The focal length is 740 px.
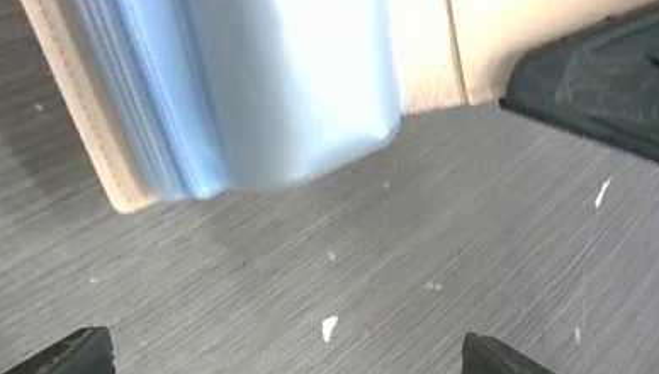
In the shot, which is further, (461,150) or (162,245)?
(461,150)

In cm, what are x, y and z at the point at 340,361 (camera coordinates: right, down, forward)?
(0.4, 6.7, 27.9)

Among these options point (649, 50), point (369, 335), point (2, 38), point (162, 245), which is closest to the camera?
point (649, 50)

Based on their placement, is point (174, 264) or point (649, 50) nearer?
point (649, 50)

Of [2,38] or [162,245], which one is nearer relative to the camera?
[2,38]

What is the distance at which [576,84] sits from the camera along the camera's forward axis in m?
0.190

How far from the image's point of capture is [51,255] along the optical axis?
0.686 ft

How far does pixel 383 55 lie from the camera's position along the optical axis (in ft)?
0.590

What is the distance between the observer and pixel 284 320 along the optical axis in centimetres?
26.4

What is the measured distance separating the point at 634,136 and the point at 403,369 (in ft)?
0.487

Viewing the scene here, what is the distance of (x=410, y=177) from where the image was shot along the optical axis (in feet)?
1.059

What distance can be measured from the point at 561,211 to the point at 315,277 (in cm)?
18.4

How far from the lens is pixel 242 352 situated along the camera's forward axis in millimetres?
249

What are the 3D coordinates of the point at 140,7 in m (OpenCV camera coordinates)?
(-0.039, -0.037, 0.154)

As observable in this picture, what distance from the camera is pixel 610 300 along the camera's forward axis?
16.98 inches

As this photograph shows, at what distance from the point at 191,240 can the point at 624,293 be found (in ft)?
0.995

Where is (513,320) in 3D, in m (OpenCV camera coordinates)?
(0.091, 0.066, 0.361)

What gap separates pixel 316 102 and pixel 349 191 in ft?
0.425

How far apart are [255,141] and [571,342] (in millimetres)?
285

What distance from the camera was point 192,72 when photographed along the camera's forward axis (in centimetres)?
16.4

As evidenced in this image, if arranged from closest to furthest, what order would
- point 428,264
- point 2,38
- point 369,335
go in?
1. point 2,38
2. point 369,335
3. point 428,264

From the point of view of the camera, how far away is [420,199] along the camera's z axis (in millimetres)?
325
